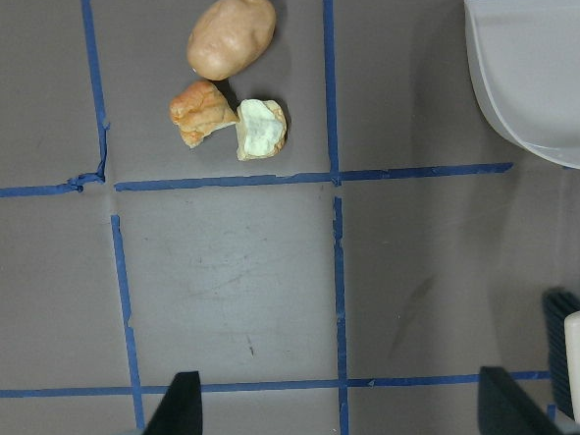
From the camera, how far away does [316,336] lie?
1.674 feet

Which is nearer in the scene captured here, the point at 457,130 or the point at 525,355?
the point at 457,130

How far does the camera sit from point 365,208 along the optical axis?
0.48 m

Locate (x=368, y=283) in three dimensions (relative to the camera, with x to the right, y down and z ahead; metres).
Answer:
(0.086, 0.072, 0.496)

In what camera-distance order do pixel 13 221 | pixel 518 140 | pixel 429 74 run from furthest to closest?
pixel 13 221
pixel 429 74
pixel 518 140

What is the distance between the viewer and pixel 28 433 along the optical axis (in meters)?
0.55

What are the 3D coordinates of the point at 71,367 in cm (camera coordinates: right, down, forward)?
(-25.2, 17.3, 52.9)

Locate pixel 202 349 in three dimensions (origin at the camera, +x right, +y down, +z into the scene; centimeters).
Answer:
(-9.9, 14.9, 51.9)

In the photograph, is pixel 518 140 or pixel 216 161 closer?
pixel 518 140

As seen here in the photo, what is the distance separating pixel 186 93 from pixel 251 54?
0.07 metres

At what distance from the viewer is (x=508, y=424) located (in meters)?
0.12

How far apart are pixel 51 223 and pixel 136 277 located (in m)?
0.11

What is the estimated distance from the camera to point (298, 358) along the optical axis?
516mm

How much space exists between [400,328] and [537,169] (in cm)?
22.2

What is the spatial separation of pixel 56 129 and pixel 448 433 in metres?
0.55

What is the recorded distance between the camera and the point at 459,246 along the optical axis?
0.48m

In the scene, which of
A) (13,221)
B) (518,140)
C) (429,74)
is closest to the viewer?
(518,140)

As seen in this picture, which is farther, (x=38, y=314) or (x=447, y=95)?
(x=38, y=314)

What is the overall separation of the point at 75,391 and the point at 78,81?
349 mm

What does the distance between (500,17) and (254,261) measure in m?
0.35

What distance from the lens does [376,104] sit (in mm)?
460

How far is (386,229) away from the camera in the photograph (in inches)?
19.06

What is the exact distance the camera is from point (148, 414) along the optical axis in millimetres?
537
